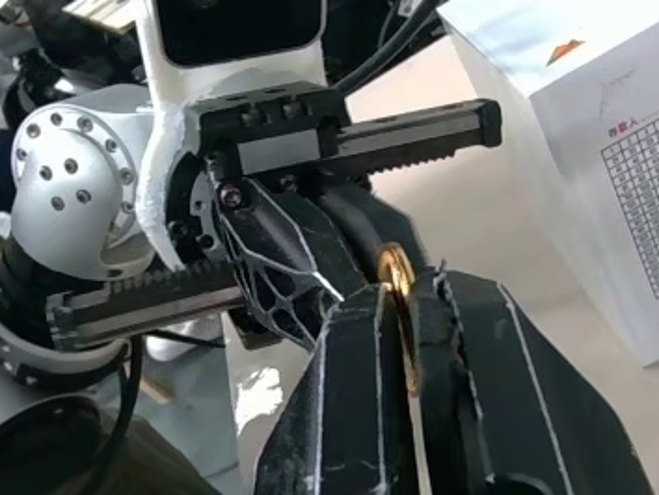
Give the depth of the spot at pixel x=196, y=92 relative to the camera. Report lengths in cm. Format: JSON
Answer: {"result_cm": 18.6}
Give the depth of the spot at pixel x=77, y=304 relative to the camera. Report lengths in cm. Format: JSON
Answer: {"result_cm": 17.2}
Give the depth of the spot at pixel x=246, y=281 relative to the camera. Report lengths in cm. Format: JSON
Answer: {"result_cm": 16.0}
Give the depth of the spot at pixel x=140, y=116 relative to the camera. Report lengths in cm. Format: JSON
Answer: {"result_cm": 27.1}
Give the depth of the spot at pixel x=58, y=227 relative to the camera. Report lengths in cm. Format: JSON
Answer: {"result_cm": 28.4}
